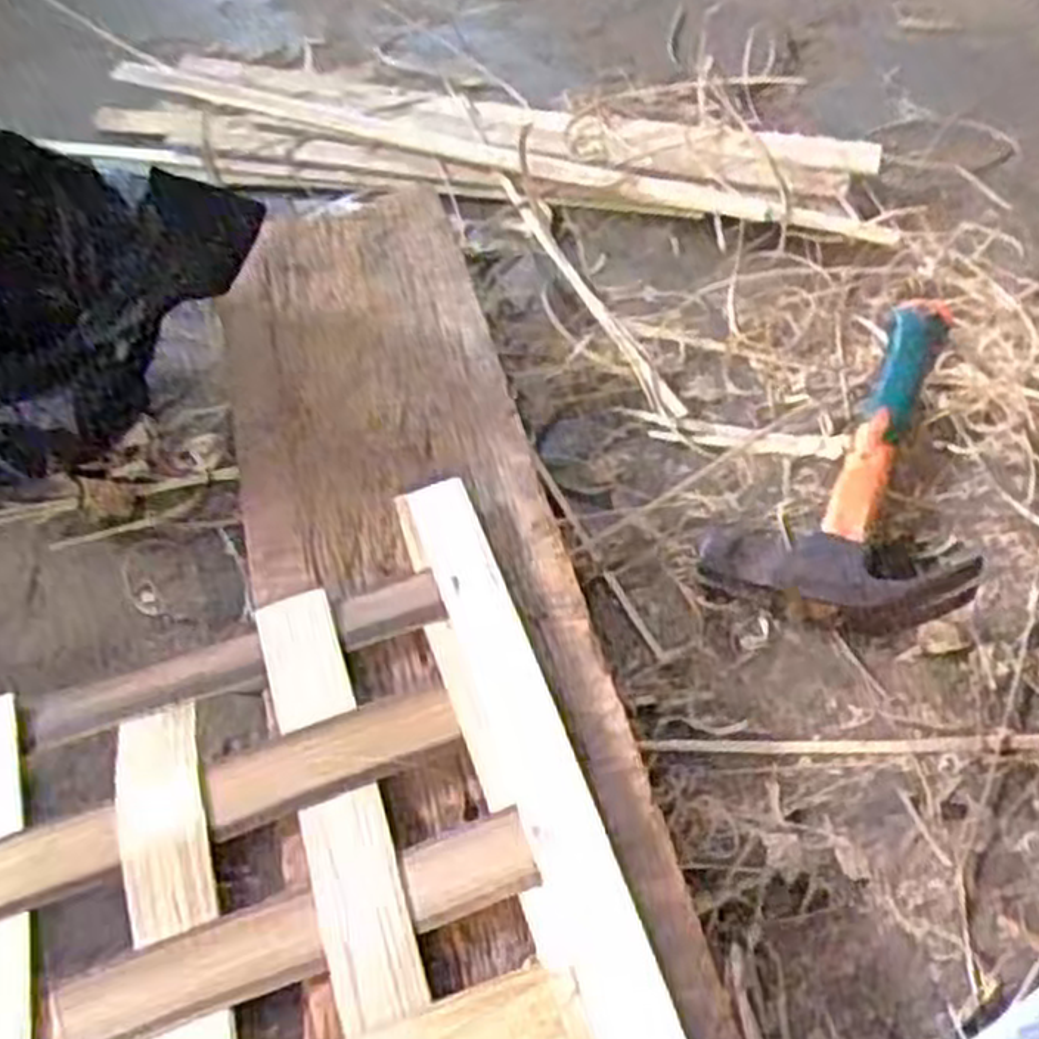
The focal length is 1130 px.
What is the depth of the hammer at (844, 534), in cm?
51.7
